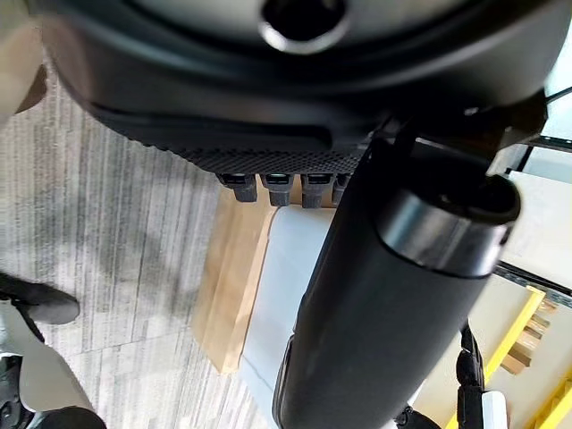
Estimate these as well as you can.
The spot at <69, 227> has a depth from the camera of 0.457 meters.
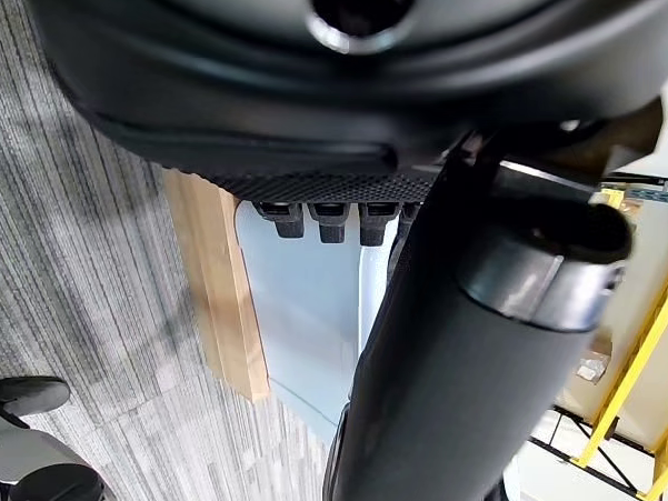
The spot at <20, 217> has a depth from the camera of 0.485 meters.
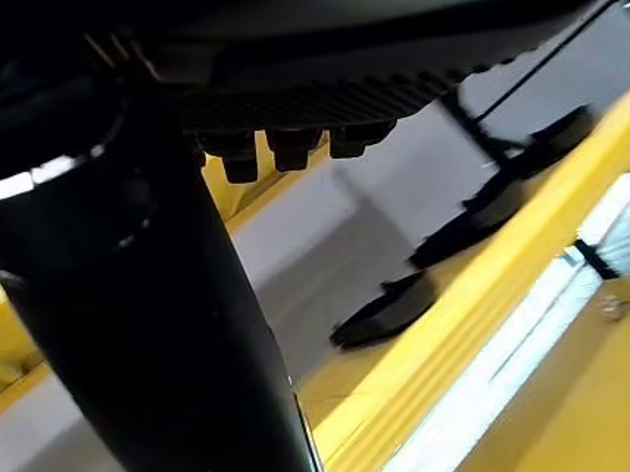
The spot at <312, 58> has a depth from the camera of 0.056 meters.
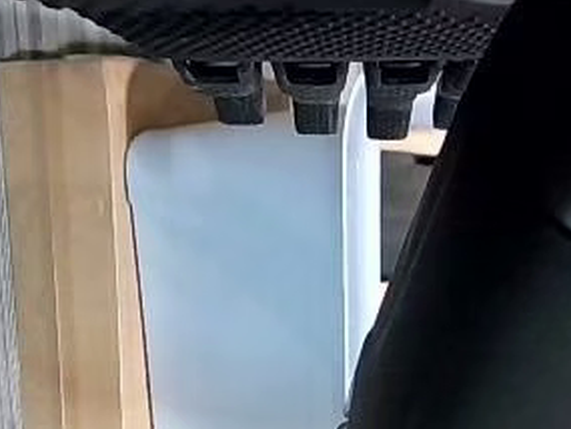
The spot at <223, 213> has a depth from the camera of 0.546 meters.
